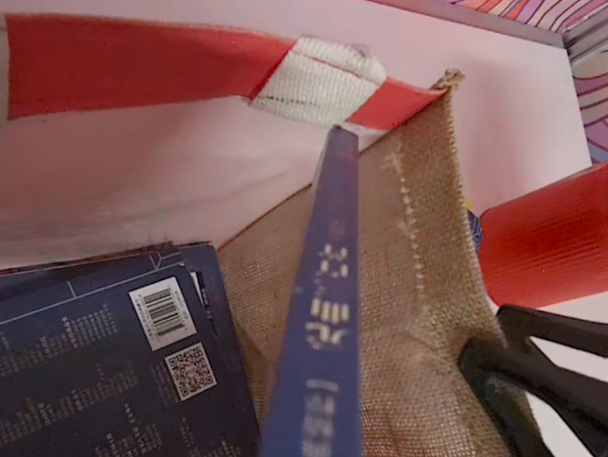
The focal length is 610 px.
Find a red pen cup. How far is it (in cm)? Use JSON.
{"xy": [593, 233], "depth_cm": 51.7}
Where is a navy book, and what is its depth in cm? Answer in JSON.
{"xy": [39, 401], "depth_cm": 31.4}
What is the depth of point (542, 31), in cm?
78.3
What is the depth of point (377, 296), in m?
0.274
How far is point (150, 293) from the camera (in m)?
0.354
